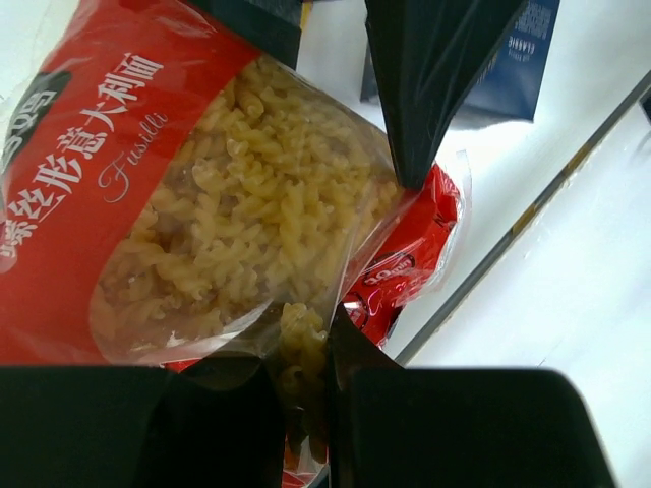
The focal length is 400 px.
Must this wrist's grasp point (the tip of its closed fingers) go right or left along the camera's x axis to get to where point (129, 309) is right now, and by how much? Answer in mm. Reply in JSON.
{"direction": "left", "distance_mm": 42}

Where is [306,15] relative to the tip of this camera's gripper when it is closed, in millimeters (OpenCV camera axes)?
(-10, -212, 184)

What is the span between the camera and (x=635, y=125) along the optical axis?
0.46m

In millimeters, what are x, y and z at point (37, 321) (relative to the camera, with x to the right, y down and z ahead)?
(-68, 17, 93)

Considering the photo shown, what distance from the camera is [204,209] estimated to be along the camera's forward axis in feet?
0.34

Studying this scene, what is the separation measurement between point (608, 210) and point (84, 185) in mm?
546

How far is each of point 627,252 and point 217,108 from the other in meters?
0.56

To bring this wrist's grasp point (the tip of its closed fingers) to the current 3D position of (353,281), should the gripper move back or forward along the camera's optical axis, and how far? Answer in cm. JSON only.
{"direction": "back", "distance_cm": 2.4}

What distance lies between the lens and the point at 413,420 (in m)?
0.03

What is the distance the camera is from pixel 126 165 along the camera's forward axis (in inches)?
4.04

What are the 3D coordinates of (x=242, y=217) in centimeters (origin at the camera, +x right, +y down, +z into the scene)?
(-2.2, -0.8, 10.5)

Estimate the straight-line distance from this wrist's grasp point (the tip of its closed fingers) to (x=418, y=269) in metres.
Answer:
0.04

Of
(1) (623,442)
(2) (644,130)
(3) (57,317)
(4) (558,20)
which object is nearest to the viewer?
(3) (57,317)

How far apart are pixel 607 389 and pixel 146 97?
2.127ft

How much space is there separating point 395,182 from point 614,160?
17.77 inches

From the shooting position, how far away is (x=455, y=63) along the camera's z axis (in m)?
0.13

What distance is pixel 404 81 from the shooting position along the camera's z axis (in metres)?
0.13

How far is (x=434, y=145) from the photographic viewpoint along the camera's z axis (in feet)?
0.48

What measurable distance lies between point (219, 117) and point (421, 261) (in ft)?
0.29

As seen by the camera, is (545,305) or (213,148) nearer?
(213,148)

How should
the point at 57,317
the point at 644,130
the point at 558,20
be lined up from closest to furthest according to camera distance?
1. the point at 57,317
2. the point at 558,20
3. the point at 644,130

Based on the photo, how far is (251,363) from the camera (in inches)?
3.11

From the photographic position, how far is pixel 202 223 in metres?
0.10

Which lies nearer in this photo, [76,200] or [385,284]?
[76,200]

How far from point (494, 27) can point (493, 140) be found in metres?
0.31

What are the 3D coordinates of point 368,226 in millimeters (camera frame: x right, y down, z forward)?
(14, -7, 127)
